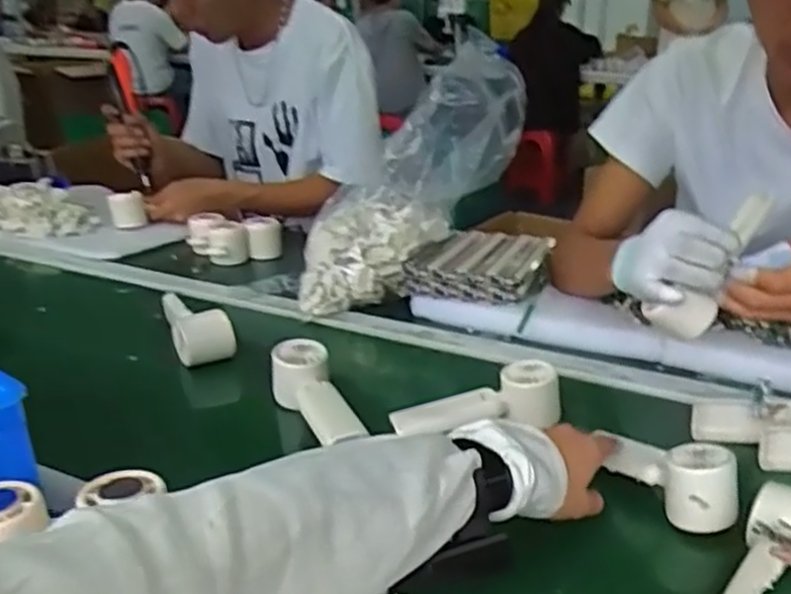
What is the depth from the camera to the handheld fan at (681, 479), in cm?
62.8
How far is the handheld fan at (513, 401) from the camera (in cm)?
76.2
